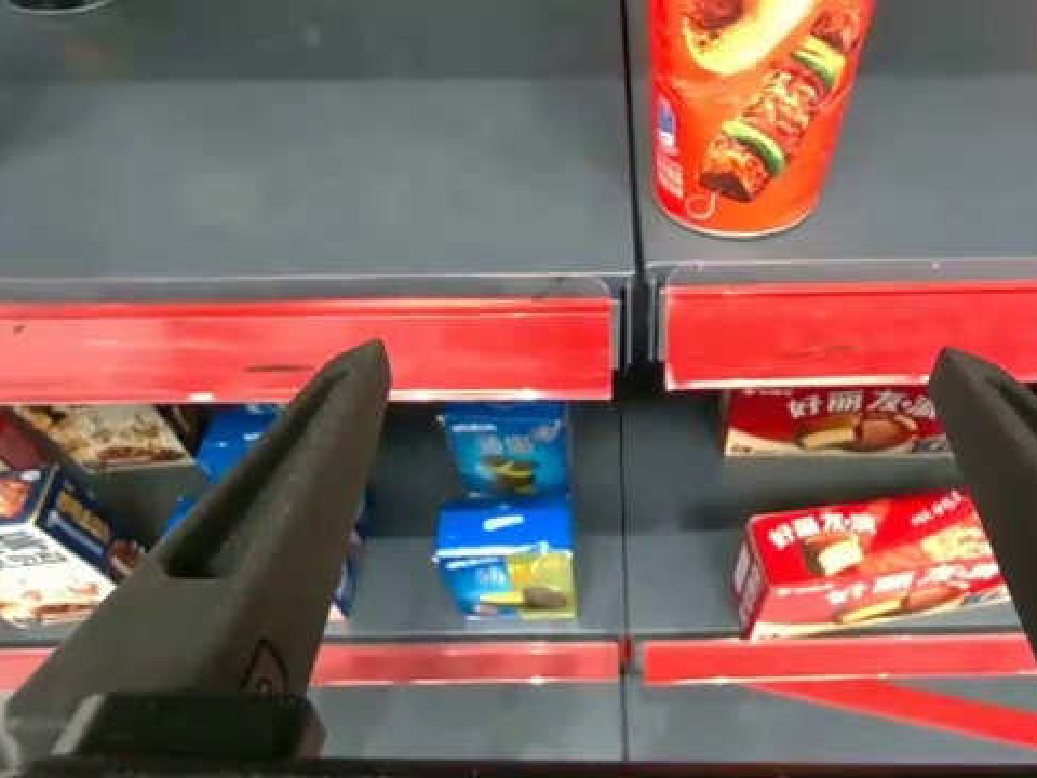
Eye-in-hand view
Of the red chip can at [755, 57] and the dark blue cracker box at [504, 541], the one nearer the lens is the red chip can.
